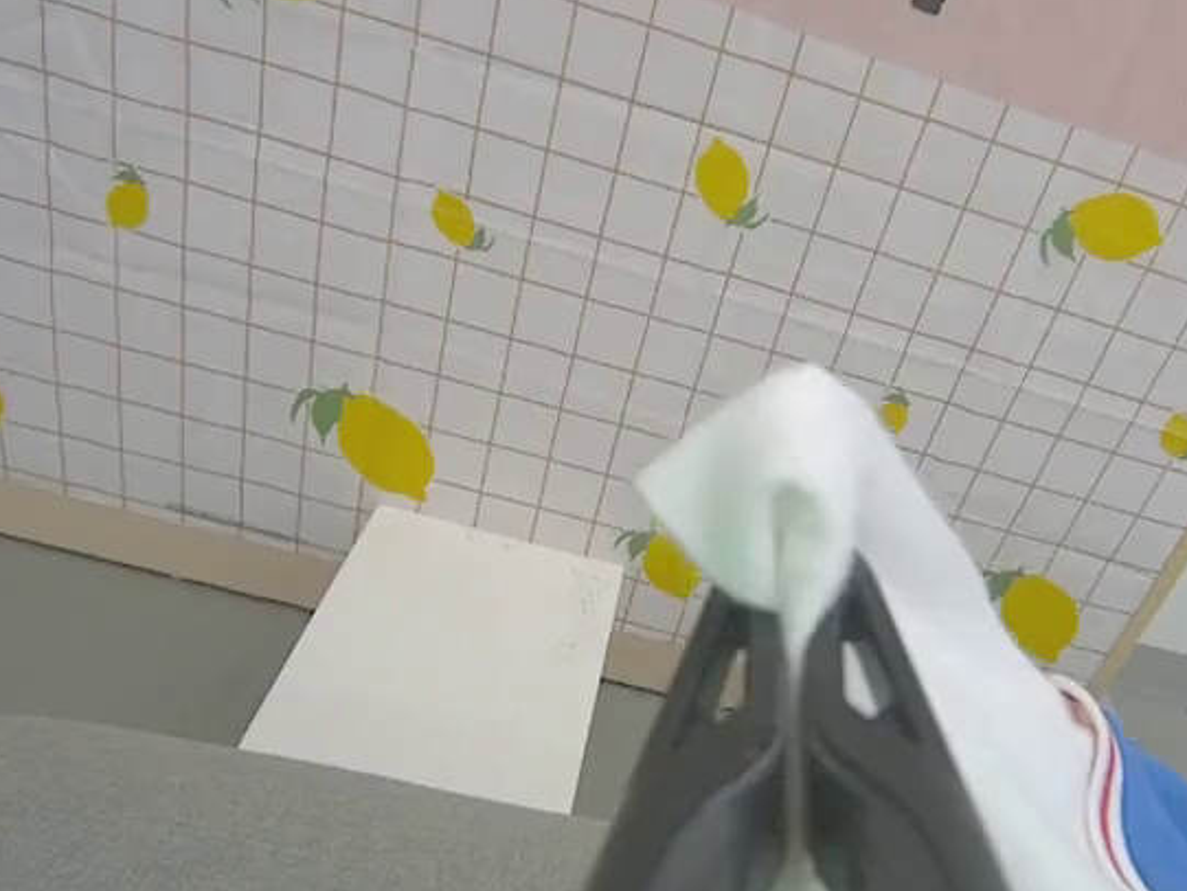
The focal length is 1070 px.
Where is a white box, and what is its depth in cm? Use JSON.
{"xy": [437, 655], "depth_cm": 79.7}
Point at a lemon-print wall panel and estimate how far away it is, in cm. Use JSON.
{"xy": [231, 194], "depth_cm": 75.7}
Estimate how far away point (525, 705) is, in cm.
77.6
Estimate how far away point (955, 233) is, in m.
0.772
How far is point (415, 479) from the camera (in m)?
0.894
